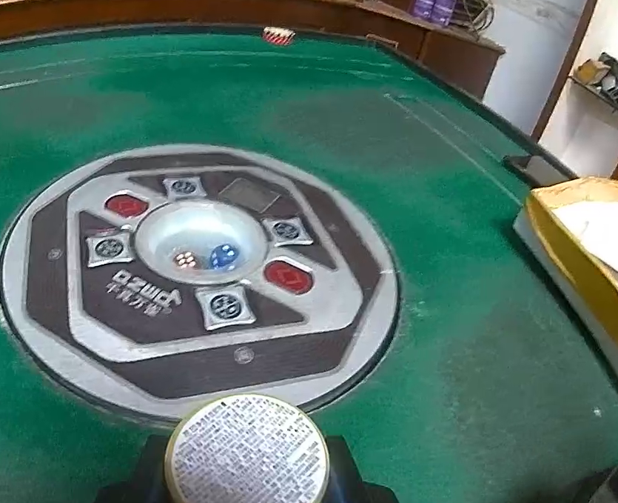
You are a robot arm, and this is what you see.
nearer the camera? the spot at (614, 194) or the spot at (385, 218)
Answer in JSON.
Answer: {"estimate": "spot at (385, 218)"}
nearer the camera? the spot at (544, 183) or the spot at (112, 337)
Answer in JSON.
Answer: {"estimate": "spot at (112, 337)"}
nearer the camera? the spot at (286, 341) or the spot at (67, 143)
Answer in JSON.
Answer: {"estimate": "spot at (286, 341)"}
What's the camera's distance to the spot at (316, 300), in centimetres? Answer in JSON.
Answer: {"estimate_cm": 18.4}
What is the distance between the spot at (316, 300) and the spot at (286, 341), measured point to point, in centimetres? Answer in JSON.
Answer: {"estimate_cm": 2.7}
